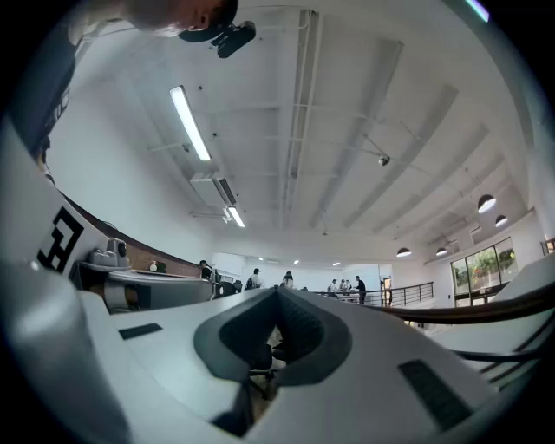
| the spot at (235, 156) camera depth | 9 feet |
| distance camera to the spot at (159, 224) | 9 feet |
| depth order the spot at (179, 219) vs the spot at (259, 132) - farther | the spot at (179, 219) |
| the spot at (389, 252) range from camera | 16 feet |
